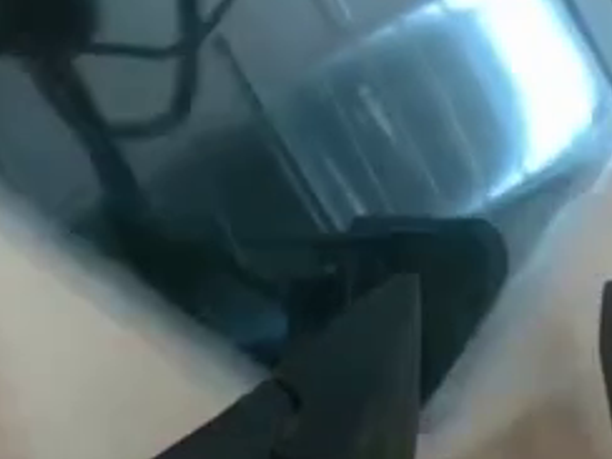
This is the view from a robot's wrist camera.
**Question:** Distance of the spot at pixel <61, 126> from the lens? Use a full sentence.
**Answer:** The camera's distance to the spot at pixel <61, 126> comes out to 13.2 centimetres.

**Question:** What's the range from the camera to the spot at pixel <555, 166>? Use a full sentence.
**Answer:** Along the camera's viewing axis, the spot at pixel <555, 166> is 12.2 centimetres out.

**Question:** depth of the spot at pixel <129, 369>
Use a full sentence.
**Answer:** From where the picture was taken, the spot at pixel <129, 369> is about 12.7 centimetres away.

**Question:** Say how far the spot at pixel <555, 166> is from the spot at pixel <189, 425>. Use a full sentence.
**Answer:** The distance of the spot at pixel <555, 166> from the spot at pixel <189, 425> is about 6.7 centimetres.

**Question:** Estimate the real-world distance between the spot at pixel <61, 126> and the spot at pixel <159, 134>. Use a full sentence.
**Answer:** Between the spot at pixel <61, 126> and the spot at pixel <159, 134>, the distance is 1.5 centimetres.

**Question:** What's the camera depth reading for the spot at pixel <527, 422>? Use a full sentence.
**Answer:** Looking through the camera, the spot at pixel <527, 422> is about 12.0 centimetres away.

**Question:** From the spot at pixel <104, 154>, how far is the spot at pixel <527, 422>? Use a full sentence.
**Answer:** In the real scene, the spot at pixel <104, 154> and the spot at pixel <527, 422> are separated by 7.6 centimetres, point to point.

